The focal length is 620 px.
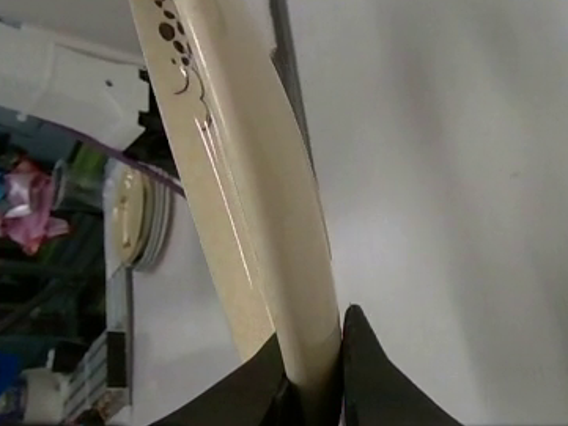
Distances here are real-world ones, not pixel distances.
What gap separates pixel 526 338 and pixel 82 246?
3.155 metres

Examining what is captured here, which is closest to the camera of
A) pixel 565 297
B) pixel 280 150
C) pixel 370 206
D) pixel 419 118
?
pixel 280 150

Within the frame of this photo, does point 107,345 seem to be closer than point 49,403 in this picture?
Yes

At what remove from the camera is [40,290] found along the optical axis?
3.543m

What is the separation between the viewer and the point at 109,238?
111.9cm

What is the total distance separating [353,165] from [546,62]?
0.661ft

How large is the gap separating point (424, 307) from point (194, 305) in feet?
1.369

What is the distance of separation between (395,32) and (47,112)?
0.986 ft

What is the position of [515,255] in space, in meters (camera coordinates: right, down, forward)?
(0.144, 0.026, 0.370)

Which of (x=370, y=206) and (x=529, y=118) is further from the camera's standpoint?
(x=370, y=206)

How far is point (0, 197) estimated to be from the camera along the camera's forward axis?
2.565 m

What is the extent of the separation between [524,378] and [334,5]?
40.9 centimetres

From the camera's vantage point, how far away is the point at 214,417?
80 millimetres

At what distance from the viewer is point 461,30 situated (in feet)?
1.463

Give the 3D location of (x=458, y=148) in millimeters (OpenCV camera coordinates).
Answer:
(124, -46, 429)

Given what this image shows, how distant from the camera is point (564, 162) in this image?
35.0cm

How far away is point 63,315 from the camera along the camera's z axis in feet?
11.742

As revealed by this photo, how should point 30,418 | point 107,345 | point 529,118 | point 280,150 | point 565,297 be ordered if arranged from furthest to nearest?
point 30,418 → point 107,345 → point 529,118 → point 565,297 → point 280,150

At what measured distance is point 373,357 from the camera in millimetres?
104

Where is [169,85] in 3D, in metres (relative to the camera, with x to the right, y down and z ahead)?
(-0.037, -0.041, 0.210)

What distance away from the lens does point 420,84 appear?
1.565ft

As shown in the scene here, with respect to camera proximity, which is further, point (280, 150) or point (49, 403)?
point (49, 403)

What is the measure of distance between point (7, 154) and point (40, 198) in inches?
10.31
